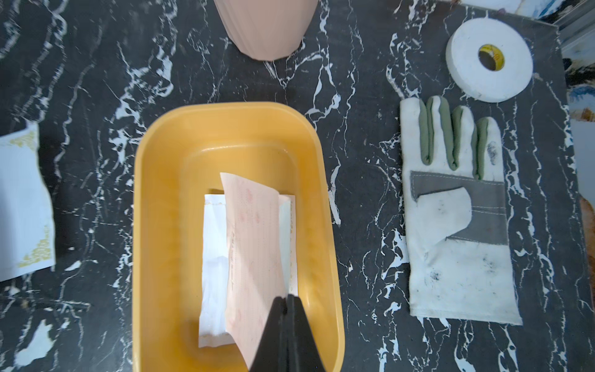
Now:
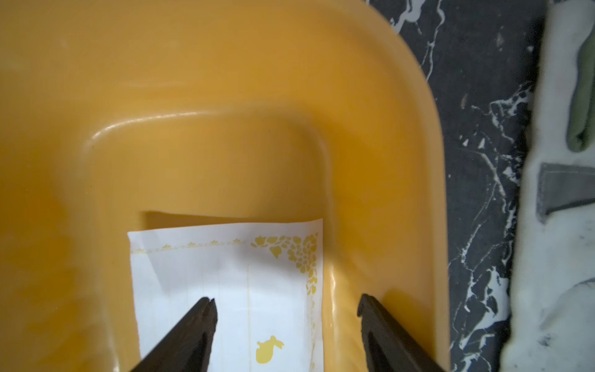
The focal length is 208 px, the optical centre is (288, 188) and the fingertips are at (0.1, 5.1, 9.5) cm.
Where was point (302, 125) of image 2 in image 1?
[284, 152]
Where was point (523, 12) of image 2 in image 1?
[390, 103]
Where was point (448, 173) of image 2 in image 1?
[360, 175]
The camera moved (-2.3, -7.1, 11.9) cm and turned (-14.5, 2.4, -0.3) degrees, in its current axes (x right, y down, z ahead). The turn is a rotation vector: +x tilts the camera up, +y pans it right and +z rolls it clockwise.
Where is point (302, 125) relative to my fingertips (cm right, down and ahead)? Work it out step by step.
In image 1: (284, 152)
Lens distortion: small
Without the rotation = (284, 152) rotated by (14.5, -2.4, 0.3) degrees = (275, 94)
Shift in y = 94 − 125 = -31 px
Pixels from centre = 94 − 188 = -94 px
Depth = (focal length × move down − pixels from centre × move ahead) / shift = (208 × (-7.1) − (-94) × 11.9) / (-31) = (-1476.8 − (-1118.6)) / (-31) = -358.2 / (-31) = 11.6 cm
Right of the camera ≈ 0.8 cm
Down from the camera ≈ -3.3 cm
From the fingertips = (right, down, depth) − fingertips = (0.8, -3.3, 11.6) − (0.1, 5.1, 9.5) = (0.7, -8.4, 2.1) cm
If I closed now, would that point be between the fingertips? no
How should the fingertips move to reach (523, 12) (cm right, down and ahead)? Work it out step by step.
In image 1: (390, 103)
Lens distortion: small
Without the rotation = (390, 103) rotated by (14.5, -2.4, 0.3) degrees = (394, 36)
Shift in x = 394 − 523 = -129 px
Pixels from centre = 394 − 288 = 106 px
Depth = (focal length × move right − pixels from centre × move ahead) / shift = (208 × (-2.3) − 106 × 11.9) / (-129) = (-478.4 − 1261.4) / (-129) = -1739.8 / (-129) = 13.5 cm
Right of the camera ≈ 15.3 cm
Down from the camera ≈ -10.6 cm
From the fingertips = (right, down, depth) − fingertips = (15.3, -10.6, 13.5) − (0.1, 5.1, 9.5) = (15.2, -15.7, 4.0) cm
If I closed now, would that point be between the fingertips? no
